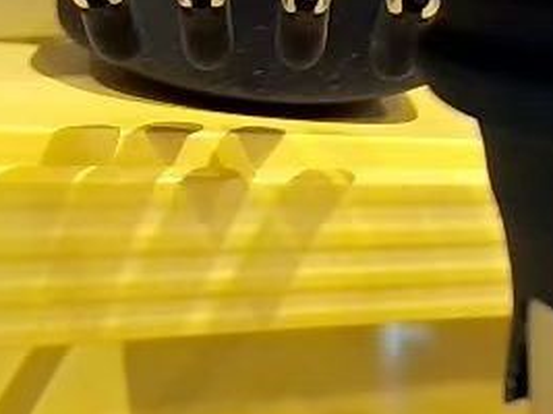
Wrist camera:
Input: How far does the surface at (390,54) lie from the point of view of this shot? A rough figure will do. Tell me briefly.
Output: Estimated at 0.16 m.
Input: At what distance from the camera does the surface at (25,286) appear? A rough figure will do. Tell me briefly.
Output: That's 0.14 m.
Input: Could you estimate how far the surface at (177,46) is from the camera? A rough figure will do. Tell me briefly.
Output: I'd estimate 0.20 m.
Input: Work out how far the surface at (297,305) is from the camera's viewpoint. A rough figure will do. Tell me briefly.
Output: Estimated at 0.16 m.
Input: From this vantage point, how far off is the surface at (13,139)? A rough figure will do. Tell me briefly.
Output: The depth is 0.14 m.
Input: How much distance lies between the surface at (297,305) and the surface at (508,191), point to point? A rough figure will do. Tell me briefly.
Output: 0.10 m or so.
